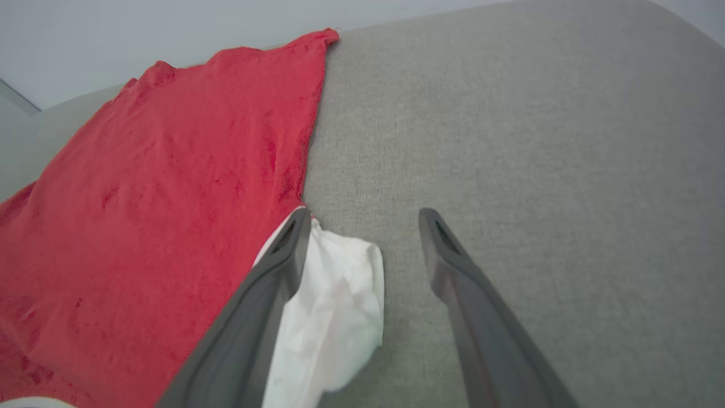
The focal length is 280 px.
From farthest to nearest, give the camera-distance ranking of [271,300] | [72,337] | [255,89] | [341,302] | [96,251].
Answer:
[255,89], [96,251], [72,337], [341,302], [271,300]

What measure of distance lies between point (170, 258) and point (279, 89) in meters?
0.19

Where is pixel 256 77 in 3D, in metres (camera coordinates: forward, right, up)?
(0.320, -0.122, 0.144)

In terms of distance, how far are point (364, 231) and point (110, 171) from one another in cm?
27.7

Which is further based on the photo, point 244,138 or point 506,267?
point 244,138

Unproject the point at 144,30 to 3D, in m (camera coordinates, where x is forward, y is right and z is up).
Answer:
(0.562, -0.461, 0.360)

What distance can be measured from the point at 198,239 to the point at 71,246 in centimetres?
13.7

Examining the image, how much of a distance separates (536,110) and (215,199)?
0.849 ft

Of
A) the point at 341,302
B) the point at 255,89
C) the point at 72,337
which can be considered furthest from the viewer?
the point at 255,89

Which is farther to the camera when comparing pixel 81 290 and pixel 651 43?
pixel 651 43

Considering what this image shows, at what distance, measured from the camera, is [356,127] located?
0.770 feet

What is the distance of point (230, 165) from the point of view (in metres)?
0.23

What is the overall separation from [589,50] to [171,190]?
39.5 cm

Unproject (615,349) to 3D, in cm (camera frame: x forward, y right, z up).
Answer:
(12.6, 12.2, -7.2)

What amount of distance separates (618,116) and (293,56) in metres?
0.32

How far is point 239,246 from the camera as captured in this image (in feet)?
0.61

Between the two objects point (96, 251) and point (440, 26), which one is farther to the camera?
point (440, 26)

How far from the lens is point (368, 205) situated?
7.42 inches

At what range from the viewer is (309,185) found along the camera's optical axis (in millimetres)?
208

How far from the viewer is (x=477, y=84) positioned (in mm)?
240

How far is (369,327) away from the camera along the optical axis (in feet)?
0.48

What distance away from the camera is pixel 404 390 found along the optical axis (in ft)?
0.45

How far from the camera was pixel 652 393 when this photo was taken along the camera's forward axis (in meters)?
0.11
